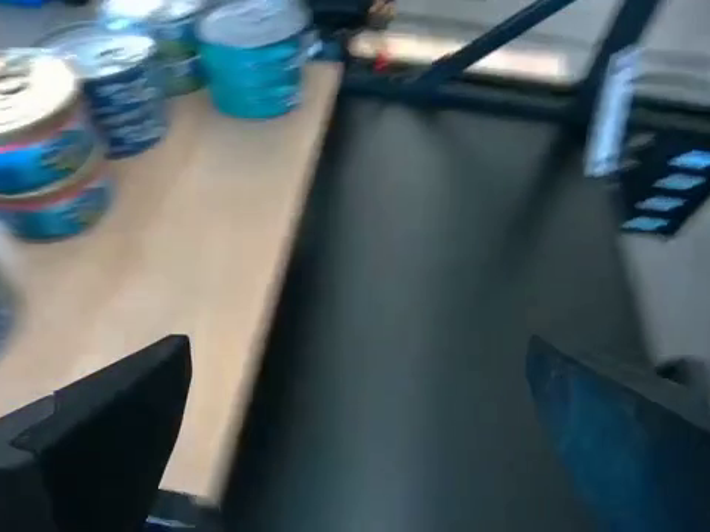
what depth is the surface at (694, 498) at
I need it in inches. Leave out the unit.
2.7
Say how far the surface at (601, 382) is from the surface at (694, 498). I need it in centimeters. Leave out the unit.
2.1
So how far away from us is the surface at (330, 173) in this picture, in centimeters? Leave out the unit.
57.5
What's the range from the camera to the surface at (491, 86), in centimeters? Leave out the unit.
70.6
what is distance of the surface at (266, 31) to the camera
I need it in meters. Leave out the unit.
0.359
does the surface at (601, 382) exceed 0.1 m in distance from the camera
no
